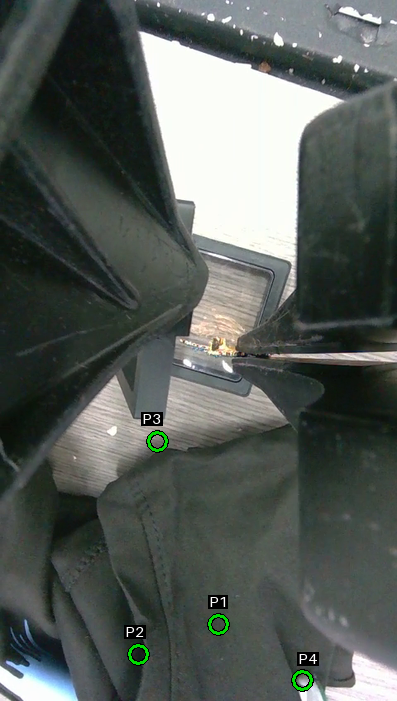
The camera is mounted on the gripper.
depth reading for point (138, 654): 5.6 inches.
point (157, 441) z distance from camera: 7.9 inches.
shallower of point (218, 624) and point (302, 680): Point (218, 624).
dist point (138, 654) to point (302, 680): 4.5 inches.
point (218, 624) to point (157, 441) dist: 3.5 inches.
